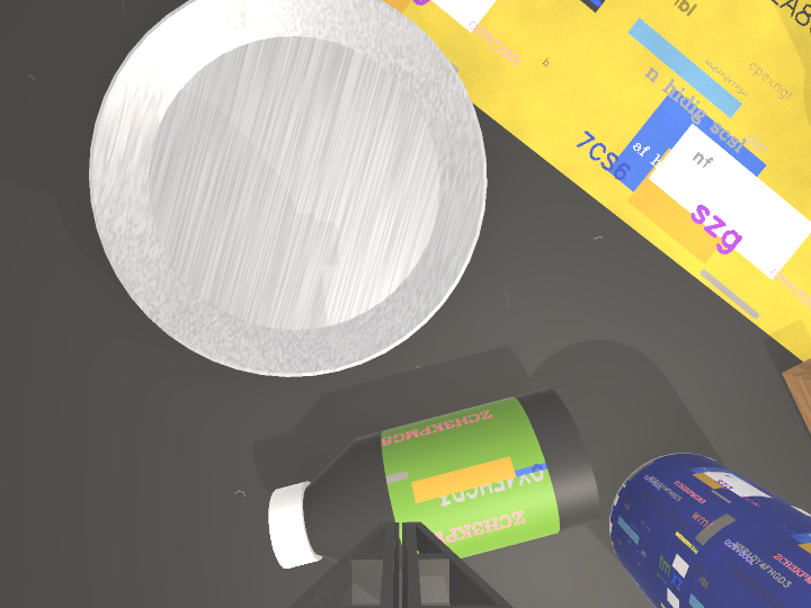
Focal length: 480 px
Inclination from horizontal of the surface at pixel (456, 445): 51 deg
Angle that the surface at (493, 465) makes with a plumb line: 61 deg
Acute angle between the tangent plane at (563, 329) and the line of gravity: 90 deg
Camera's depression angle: 87 deg
